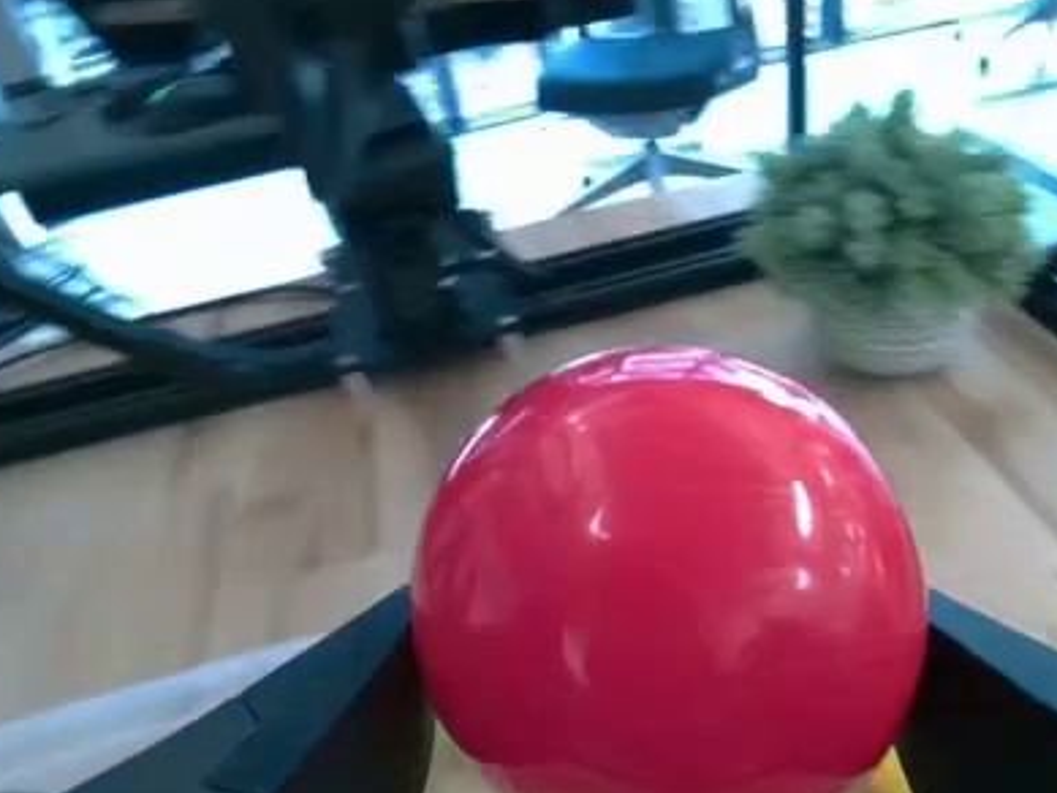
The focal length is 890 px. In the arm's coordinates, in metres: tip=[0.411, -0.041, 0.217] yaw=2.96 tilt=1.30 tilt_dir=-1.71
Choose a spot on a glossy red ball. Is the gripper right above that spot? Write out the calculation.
Glossy red ball: at (667, 582)
Going straight down, the gripper lands at: (666, 625)
Offset right in the image: about 0.001 m
Offset up in the image: about -0.022 m, ignoring height (the point only appears above the landing spot because of the viewpoint)
Image right, in the arm's axes = (cos(yaw), sin(yaw)) = (cos(2.96), sin(2.96)) = (-0.984, 0.181)
Image up, in the arm's axes = (-sin(yaw), cos(yaw)) = (-0.181, -0.984)
Move = offset right * image right + offset up * image up = 0.001 * (-0.984, 0.181) + (-0.022) * (-0.181, -0.984) = (0.003, 0.022) m
Goal = tip + move = (0.411, -0.041) + (0.003, 0.022) = (0.414, -0.019) m
Distance to move = sqrt(0.003^2 + 0.022^2) = 0.022 m
Lined up (within 0.02 m)? 0.022 >= 0.02, so no
